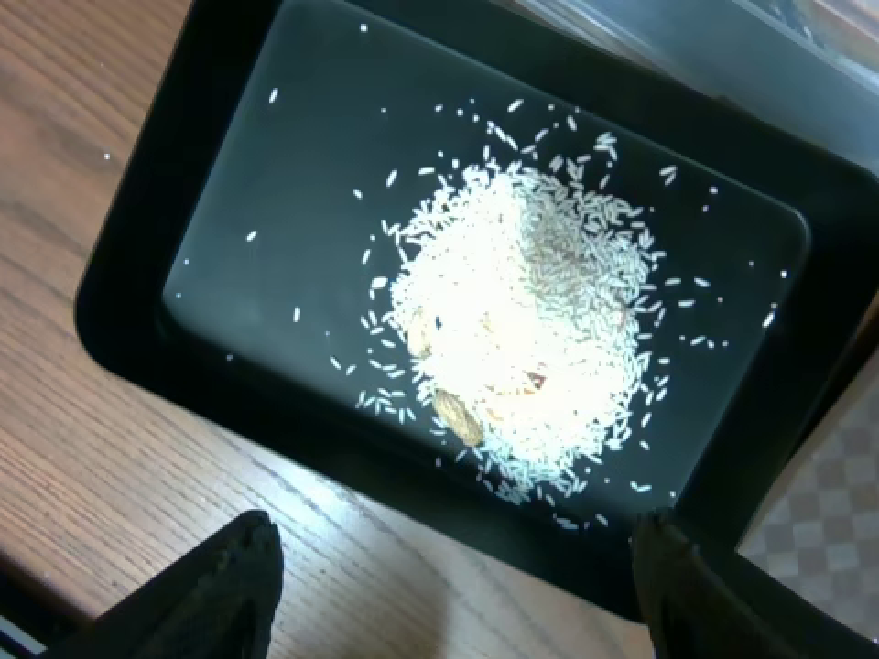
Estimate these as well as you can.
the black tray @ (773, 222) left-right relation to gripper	right
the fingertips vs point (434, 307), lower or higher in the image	lower
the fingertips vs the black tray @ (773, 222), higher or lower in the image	lower
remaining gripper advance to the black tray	17.3 centimeters
